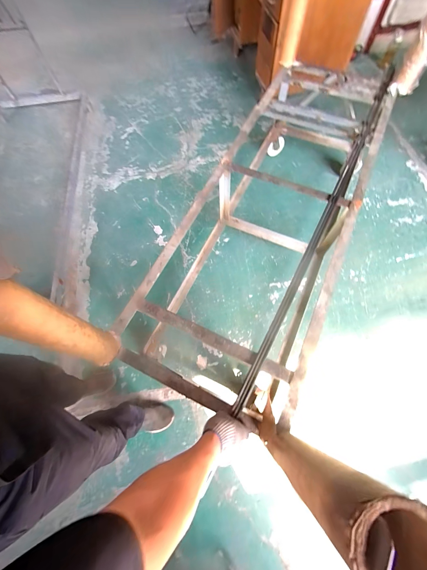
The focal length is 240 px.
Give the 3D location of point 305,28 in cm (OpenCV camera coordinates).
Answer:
(56.0, -156.1, 146.8)

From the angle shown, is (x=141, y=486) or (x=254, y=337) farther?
(x=254, y=337)

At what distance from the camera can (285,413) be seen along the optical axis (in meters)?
0.66

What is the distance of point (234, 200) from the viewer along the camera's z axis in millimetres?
1435

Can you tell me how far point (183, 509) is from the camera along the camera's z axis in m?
0.35

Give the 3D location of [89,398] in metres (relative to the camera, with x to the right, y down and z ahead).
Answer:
(-0.620, 0.567, 1.200)

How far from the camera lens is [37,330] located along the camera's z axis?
428 mm

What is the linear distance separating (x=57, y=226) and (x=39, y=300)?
4.968 ft

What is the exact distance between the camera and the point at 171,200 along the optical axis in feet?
5.61

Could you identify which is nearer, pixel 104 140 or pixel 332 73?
pixel 332 73

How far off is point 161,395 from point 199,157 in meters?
1.66

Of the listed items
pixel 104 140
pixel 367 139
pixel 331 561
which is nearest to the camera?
pixel 367 139

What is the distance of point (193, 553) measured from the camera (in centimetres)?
98.6

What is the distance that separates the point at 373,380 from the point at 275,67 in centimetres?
194.1

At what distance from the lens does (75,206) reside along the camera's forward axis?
5.547 ft

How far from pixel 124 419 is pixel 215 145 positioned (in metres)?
1.88

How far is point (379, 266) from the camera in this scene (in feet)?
4.86

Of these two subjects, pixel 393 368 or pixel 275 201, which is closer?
pixel 393 368

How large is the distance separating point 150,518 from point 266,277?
4.164ft

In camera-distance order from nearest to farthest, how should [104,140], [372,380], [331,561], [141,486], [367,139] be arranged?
1. [141,486]
2. [367,139]
3. [372,380]
4. [331,561]
5. [104,140]

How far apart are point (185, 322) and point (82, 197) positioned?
4.774ft

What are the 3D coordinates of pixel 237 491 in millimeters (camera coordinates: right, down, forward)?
(106, 905, 1058)

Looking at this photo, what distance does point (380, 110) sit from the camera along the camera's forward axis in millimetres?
1193
